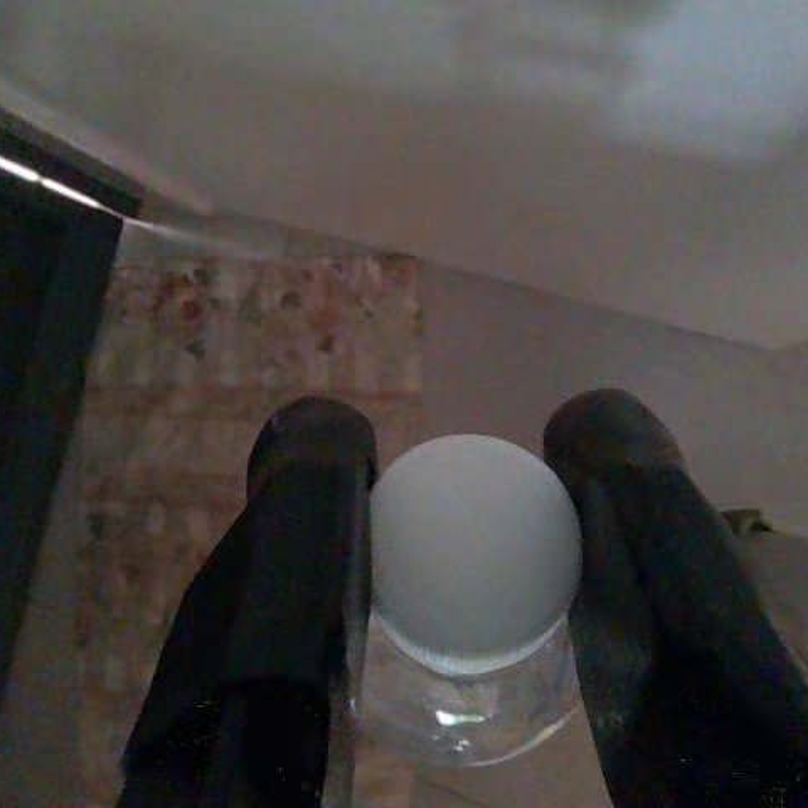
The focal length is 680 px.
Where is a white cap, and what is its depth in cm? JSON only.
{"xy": [473, 520], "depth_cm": 8.0}
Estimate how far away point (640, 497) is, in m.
0.070
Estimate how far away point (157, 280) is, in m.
0.733
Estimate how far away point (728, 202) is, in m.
0.265
